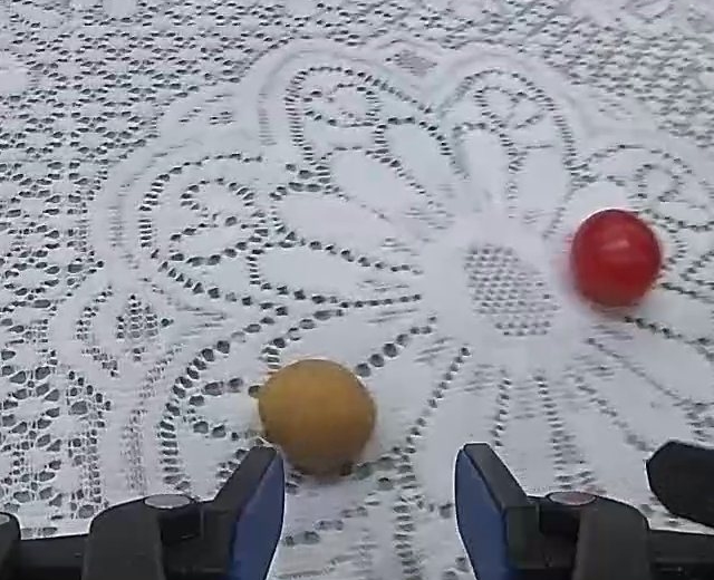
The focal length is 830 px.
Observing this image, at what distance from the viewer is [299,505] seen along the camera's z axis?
0.199m

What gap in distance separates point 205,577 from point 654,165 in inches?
10.46

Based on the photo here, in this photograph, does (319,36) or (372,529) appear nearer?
(372,529)

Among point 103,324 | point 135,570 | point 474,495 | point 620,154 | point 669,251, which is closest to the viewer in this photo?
point 135,570

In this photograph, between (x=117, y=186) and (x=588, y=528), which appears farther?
(x=117, y=186)

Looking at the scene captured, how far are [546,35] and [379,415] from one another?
216 mm

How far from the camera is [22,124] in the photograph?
0.261 m

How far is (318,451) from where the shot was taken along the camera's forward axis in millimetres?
194

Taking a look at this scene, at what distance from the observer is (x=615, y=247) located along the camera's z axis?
0.244 m

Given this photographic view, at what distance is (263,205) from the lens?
258mm

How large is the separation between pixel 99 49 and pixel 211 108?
5.4cm

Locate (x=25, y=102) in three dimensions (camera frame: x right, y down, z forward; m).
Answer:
(-0.115, -0.064, 0.268)

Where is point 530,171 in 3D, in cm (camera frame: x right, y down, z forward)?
(6.2, -4.3, 29.3)

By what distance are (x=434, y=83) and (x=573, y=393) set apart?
138mm

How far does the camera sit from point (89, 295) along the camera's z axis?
223 mm

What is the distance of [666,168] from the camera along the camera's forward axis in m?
0.312

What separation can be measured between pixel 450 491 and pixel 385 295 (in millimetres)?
63

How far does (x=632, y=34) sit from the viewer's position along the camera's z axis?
1.230ft

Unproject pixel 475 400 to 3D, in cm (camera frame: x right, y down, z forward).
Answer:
(3.2, 3.0, 22.6)

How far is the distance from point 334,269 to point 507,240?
6.0 cm

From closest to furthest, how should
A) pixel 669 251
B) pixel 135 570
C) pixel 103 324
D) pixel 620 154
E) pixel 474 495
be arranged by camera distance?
pixel 135 570, pixel 474 495, pixel 103 324, pixel 669 251, pixel 620 154

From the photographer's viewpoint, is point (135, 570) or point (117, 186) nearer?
point (135, 570)

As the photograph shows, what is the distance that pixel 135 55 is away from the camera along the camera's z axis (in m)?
0.293
